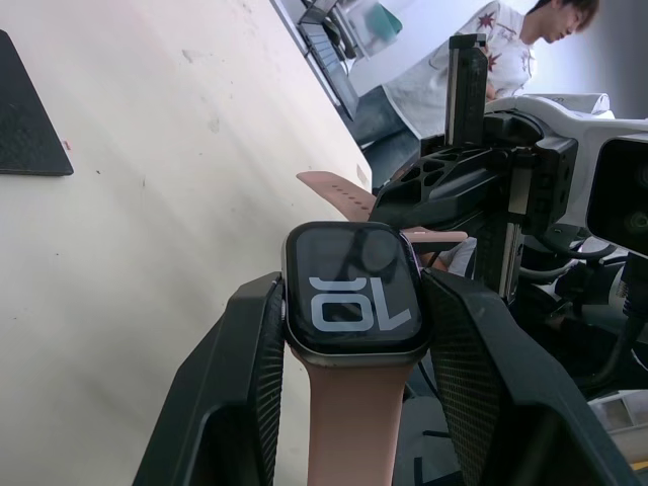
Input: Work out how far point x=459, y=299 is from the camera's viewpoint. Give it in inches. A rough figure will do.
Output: 3
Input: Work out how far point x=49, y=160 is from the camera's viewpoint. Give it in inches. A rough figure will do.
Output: 6
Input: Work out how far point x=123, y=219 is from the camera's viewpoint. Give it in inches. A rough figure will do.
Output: 7
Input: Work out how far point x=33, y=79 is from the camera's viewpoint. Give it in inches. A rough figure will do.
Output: 6
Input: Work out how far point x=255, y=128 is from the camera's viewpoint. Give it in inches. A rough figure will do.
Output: 12
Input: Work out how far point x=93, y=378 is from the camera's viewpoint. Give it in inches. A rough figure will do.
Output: 5
